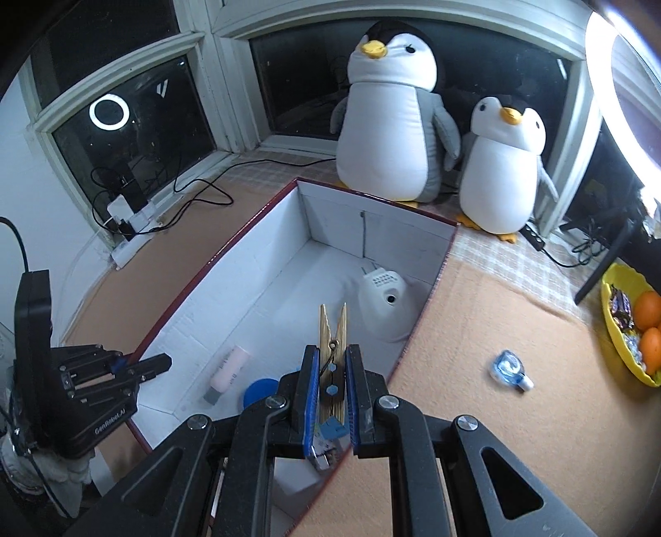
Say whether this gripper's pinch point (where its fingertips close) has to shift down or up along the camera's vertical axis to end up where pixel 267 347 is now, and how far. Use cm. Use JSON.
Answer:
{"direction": "down", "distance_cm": 3.1}

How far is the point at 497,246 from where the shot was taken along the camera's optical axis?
0.326 metres

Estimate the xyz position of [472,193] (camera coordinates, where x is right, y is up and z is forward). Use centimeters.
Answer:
(20.0, 13.2, 30.5)

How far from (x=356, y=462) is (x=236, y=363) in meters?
0.156

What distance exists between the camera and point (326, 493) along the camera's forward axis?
0.180 m

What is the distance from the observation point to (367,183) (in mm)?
360

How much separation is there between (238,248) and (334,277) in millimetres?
124

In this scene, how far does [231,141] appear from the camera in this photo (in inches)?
21.89

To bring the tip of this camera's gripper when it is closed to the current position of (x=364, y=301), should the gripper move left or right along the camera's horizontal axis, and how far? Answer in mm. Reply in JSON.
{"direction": "right", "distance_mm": 30}

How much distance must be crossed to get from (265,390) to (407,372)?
0.144 meters

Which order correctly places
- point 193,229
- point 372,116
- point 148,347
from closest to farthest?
point 148,347 < point 372,116 < point 193,229

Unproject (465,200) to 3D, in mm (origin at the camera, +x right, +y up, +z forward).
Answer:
(197, 127, 323)

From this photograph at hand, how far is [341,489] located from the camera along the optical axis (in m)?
0.181

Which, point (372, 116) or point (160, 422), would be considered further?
point (372, 116)

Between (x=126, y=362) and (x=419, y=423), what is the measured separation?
0.766ft

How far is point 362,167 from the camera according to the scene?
0.349 meters

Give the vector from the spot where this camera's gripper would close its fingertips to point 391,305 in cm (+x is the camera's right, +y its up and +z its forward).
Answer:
(5.5, 2.0, 10.6)

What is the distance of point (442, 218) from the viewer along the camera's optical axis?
219 mm

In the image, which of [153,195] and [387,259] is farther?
[153,195]

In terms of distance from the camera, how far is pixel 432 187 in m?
0.350

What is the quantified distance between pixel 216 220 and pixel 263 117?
1.107ft

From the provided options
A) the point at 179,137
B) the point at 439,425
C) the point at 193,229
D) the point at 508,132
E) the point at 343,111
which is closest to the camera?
the point at 439,425

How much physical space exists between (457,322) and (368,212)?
0.525 feet

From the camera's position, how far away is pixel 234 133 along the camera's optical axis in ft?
1.772

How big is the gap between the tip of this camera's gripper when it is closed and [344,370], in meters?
0.017

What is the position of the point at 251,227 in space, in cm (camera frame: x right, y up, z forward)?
(-8.3, 6.2, 25.0)
